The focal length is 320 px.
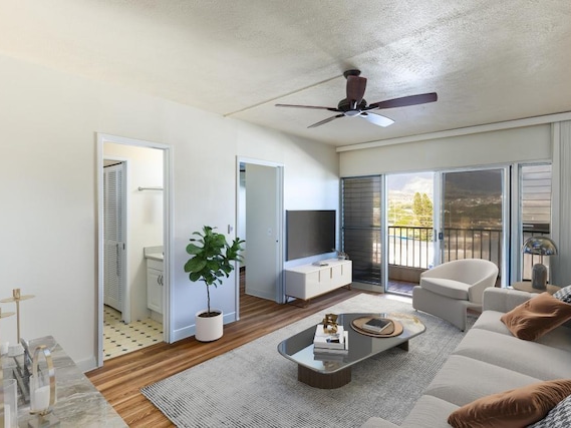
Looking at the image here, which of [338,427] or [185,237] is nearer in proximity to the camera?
[338,427]

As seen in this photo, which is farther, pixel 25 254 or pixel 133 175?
pixel 133 175

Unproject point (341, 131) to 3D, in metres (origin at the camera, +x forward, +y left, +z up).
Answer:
(4.84, -0.88, 1.27)

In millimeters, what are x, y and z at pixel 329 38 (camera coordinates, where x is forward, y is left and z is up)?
(2147, -306, 1200)

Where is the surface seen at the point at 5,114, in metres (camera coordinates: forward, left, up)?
(2.53, 2.16, 0.77)

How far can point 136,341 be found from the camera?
3.56 m

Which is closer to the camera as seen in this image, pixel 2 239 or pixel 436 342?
pixel 2 239

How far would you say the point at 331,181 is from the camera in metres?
5.93

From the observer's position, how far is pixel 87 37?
2219 mm

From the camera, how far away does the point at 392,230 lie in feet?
21.0

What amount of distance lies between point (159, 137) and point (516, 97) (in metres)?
3.82

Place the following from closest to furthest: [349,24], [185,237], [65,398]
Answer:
[65,398], [349,24], [185,237]

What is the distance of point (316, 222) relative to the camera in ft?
17.9

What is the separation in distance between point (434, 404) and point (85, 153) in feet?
10.7

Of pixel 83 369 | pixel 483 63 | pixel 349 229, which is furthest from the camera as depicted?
pixel 349 229

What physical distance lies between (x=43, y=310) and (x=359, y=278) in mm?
4672

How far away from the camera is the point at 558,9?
5.81 feet

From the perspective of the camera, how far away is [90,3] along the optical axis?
1.84 m

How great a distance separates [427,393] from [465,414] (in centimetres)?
43

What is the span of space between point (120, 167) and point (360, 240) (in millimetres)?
4077

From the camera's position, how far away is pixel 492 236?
451 centimetres

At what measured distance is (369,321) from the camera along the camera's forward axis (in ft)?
10.1

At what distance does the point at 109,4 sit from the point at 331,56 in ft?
4.83
